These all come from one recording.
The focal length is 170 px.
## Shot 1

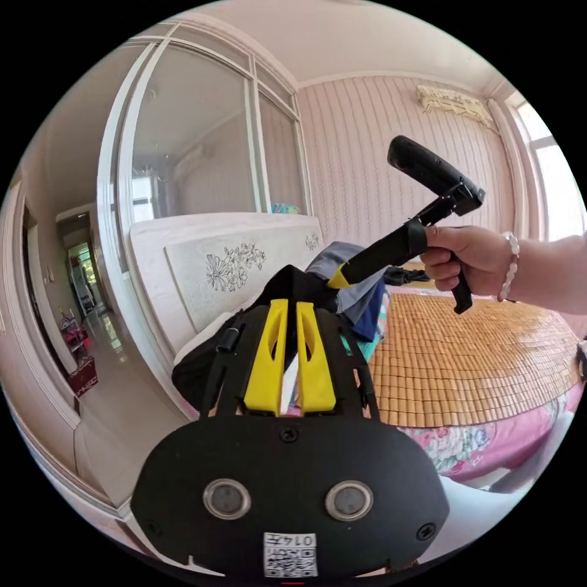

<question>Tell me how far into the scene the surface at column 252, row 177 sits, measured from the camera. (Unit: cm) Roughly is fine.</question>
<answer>Along the camera's viewing axis, the surface at column 252, row 177 is 99 cm out.</answer>
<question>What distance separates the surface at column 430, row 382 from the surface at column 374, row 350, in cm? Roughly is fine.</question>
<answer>As the crow flies, the surface at column 430, row 382 to the surface at column 374, row 350 is 23 cm.</answer>
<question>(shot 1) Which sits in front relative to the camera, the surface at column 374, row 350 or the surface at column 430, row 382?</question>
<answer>From the camera's viewpoint, the closer of the surface at column 374, row 350 and the surface at column 430, row 382 is the surface at column 430, row 382.</answer>
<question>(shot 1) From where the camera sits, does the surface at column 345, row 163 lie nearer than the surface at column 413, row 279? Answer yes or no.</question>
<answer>No</answer>
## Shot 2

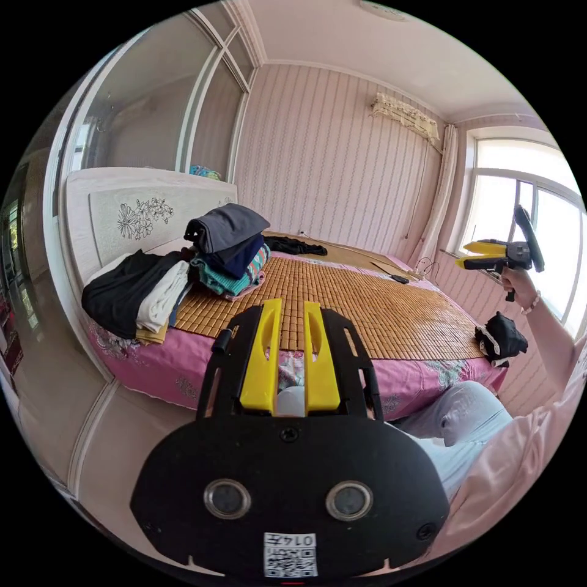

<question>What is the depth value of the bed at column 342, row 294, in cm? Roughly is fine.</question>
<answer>The bed at column 342, row 294 appears at a camera distance of 88 cm.</answer>
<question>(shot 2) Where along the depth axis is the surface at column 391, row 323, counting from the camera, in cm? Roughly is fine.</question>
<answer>The estimated depth of the surface at column 391, row 323 from the camera is 71 cm.</answer>
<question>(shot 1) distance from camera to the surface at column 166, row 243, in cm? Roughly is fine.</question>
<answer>In camera coordinates, the surface at column 166, row 243 has a depth of 47 cm.</answer>
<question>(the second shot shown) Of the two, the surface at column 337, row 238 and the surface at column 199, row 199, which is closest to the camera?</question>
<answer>Comparing the surface at column 337, row 238 and the surface at column 199, row 199, the smaller distance from the camera belongs to the surface at column 199, row 199.</answer>
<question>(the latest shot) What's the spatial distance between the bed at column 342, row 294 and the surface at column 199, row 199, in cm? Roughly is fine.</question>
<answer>The actual distance between the bed at column 342, row 294 and the surface at column 199, row 199 is close to 127 cm.</answer>
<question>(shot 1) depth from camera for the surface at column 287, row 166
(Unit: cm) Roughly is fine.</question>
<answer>In camera coordinates, the surface at column 287, row 166 has a depth of 175 cm.</answer>
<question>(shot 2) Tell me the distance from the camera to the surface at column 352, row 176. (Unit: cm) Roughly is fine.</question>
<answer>The camera is separated from the surface at column 352, row 176 by 176 cm.</answer>
